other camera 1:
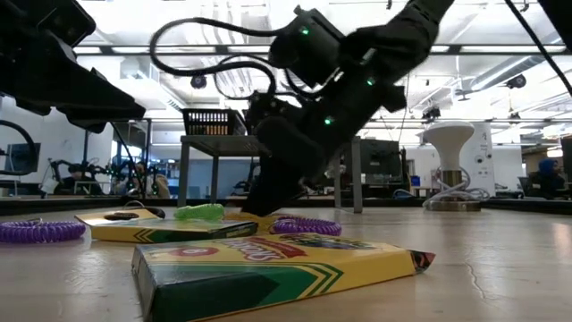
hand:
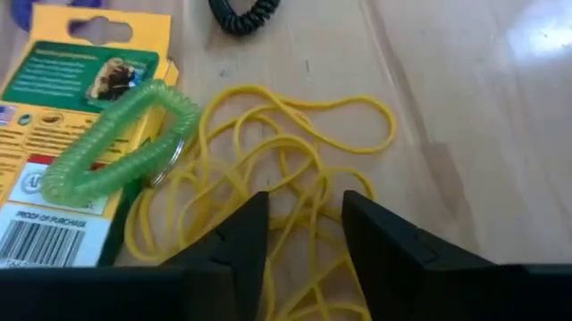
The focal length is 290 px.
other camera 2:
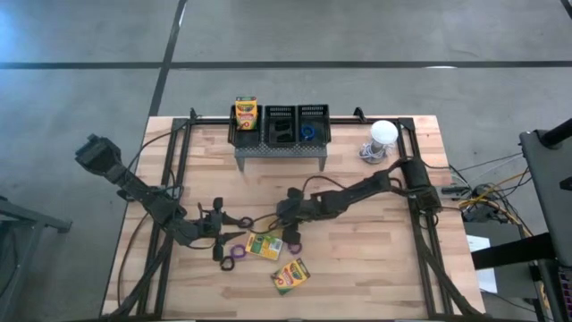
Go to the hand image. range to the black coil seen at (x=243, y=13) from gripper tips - 9.8 centimetres.
